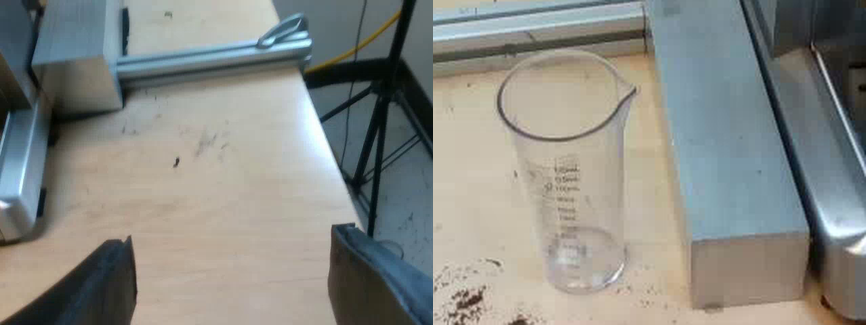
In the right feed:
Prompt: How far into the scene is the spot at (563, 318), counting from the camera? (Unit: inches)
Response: 17.5in.

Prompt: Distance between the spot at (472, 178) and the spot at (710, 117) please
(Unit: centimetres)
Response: 13.7cm.

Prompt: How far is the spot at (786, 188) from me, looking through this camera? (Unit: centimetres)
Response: 43.1cm.

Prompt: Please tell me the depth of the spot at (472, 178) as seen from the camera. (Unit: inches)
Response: 20.1in.

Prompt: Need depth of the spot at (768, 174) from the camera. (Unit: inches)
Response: 17.2in.

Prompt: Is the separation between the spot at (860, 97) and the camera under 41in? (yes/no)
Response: Yes.

